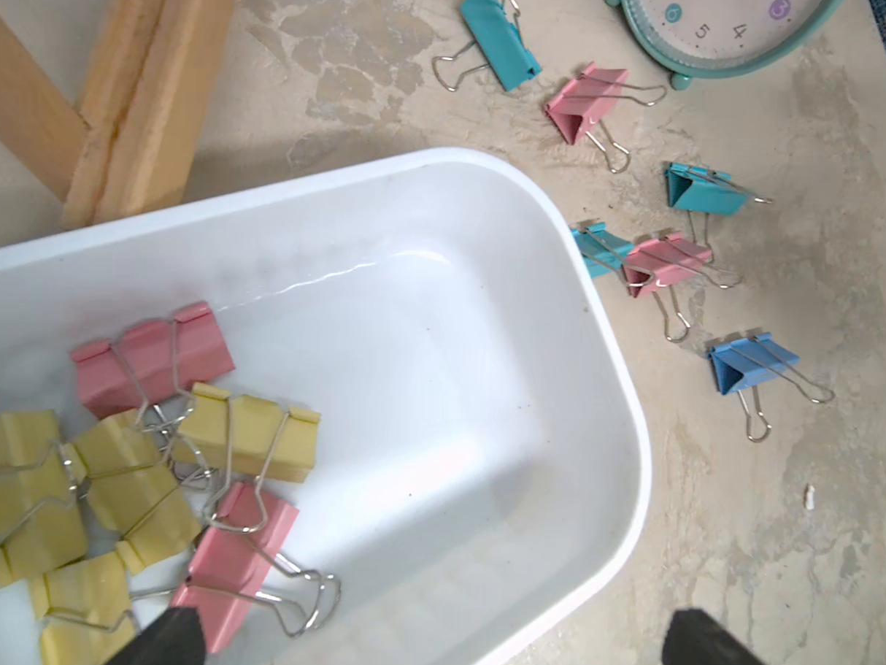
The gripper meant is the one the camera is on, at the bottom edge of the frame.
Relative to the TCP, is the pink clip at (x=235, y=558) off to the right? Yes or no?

no

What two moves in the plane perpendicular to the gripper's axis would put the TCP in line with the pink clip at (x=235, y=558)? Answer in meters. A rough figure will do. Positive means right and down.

[-0.07, 0.05]

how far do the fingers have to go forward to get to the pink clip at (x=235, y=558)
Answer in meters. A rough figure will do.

0.06

